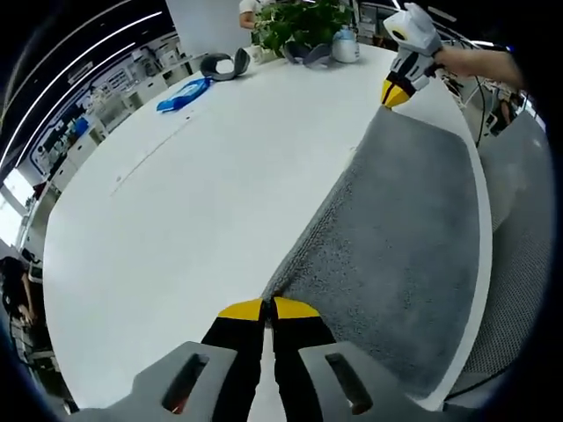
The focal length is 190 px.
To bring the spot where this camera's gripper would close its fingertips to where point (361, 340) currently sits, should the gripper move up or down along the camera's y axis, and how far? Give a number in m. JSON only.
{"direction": "down", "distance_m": 0.035}

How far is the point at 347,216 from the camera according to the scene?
145 mm

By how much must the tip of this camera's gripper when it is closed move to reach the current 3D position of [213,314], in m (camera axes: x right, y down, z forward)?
(-0.048, 0.033, 0.009)

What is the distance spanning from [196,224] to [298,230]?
0.346 ft

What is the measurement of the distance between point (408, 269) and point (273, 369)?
5.06 inches

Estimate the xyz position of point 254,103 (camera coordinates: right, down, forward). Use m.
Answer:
(-0.039, -0.219, 0.321)

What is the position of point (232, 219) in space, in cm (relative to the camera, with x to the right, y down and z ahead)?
(-4.1, 0.5, 18.1)

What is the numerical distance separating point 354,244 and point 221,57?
0.691 metres

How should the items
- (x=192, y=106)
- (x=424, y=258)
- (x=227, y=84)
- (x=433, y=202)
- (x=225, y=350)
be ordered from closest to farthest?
(x=225, y=350) → (x=424, y=258) → (x=433, y=202) → (x=192, y=106) → (x=227, y=84)

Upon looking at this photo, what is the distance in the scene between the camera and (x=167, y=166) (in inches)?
10.05

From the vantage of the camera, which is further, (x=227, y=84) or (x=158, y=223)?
(x=227, y=84)

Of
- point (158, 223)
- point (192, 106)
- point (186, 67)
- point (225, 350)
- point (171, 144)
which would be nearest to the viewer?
point (225, 350)

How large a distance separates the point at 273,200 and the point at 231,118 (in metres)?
0.210

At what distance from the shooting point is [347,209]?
14.8 cm

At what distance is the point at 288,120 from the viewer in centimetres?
26.4

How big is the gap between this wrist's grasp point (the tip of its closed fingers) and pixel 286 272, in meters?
0.015

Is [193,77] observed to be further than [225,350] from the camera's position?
Yes

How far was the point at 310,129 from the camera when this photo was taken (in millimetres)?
241

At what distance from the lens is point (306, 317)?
7.9 cm

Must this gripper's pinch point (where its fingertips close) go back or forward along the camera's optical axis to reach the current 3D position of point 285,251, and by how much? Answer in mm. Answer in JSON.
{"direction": "forward", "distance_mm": 31}

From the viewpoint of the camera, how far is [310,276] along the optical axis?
0.408 feet

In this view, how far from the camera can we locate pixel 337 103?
11.02 inches

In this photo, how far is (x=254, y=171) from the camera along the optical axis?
21.1 centimetres

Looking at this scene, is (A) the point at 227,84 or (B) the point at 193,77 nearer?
(A) the point at 227,84

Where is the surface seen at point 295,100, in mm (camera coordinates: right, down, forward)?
(39, -213, 302)

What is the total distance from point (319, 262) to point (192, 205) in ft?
0.500

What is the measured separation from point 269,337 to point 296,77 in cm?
52.2
